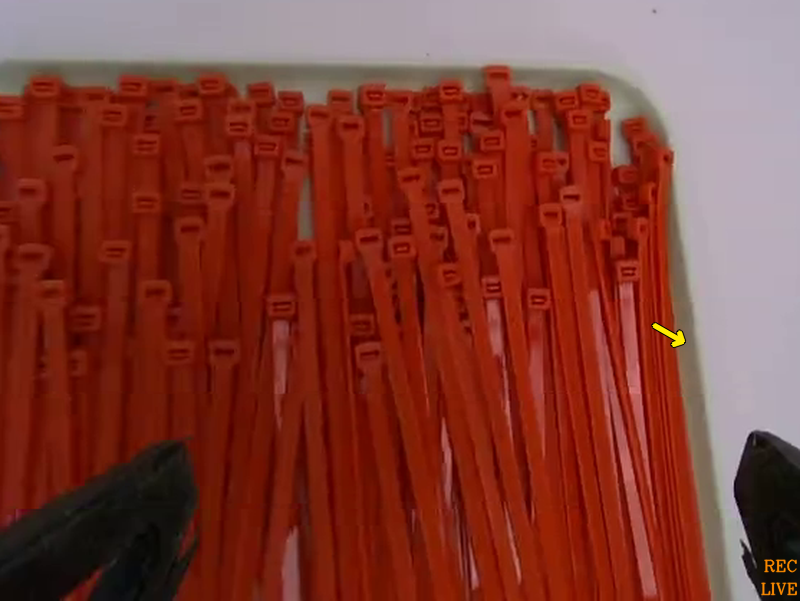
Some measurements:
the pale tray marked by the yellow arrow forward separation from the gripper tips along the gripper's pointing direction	112 mm
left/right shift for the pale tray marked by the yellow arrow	right: 84 mm
